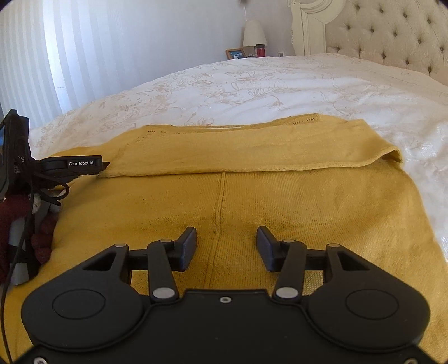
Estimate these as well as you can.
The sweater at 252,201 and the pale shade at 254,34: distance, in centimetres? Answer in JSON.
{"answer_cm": 171.6}

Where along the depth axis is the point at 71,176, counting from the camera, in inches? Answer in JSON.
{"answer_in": 7.9}

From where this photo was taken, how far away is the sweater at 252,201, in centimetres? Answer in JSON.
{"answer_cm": 17.6}

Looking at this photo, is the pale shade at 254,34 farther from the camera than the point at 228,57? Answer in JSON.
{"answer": false}

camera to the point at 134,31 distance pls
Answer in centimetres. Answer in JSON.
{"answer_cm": 104.9}

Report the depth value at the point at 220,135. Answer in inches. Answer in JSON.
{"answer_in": 11.4}

